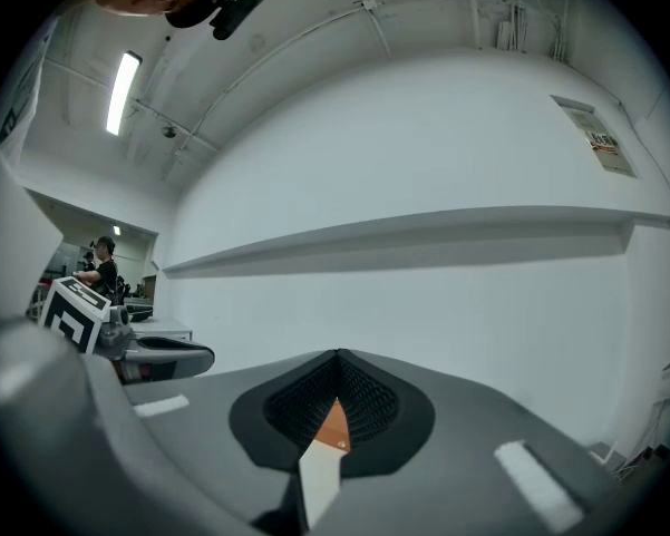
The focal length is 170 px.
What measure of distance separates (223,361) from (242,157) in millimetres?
1694

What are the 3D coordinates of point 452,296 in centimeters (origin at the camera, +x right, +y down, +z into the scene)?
(42.4, 10.5, 52.9)

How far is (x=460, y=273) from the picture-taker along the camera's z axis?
52.7cm

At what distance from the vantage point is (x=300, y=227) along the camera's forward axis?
698mm

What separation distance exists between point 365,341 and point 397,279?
286 millimetres

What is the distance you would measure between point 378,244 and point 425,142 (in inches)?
18.04

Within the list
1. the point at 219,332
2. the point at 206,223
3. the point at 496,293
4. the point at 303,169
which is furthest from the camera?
the point at 206,223

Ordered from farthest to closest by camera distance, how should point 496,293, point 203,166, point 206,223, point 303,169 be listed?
point 203,166 > point 206,223 > point 303,169 > point 496,293

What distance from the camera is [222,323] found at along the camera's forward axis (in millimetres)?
1138

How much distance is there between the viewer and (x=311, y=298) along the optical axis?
2.636 feet

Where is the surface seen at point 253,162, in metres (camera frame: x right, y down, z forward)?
(-0.616, -0.795, 1.084)

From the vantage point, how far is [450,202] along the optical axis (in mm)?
439

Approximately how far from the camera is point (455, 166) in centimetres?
44.5

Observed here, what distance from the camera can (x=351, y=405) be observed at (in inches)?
3.18

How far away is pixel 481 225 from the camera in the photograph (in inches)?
20.09

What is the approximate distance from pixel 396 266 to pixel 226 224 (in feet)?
3.676

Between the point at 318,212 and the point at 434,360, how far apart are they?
2.396 feet

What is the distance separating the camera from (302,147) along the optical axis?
2.731ft

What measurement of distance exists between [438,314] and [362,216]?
45.0 centimetres

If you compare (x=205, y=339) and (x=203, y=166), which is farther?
(x=203, y=166)

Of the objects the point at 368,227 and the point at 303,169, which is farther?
the point at 303,169

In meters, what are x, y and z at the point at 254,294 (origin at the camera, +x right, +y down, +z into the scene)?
(-0.507, 0.168, 1.003)

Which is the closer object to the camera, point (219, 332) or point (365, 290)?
point (365, 290)
